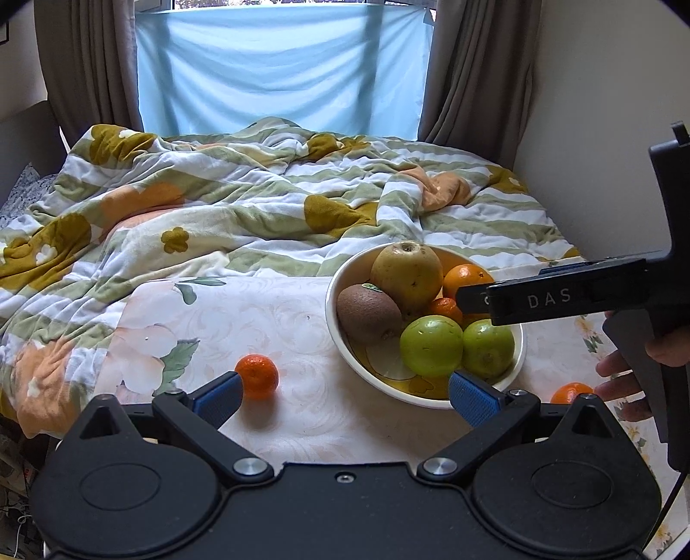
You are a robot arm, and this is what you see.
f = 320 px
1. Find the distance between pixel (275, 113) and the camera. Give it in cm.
124.6 cm.
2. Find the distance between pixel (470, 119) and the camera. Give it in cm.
118.1 cm.
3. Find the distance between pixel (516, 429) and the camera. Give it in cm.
7.6 cm.
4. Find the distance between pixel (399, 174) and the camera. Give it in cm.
83.7 cm.
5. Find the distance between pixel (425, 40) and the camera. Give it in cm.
103.9 cm.
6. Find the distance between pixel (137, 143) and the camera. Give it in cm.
72.6 cm.
